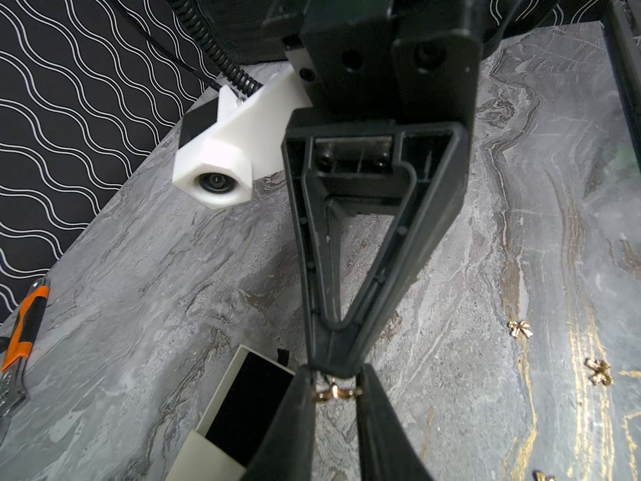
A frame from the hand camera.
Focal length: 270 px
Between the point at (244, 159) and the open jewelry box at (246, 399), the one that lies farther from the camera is the open jewelry box at (246, 399).
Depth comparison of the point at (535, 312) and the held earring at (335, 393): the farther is the point at (535, 312).
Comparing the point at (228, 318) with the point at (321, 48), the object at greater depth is the point at (228, 318).
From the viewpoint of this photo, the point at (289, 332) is 26.4 cm away.
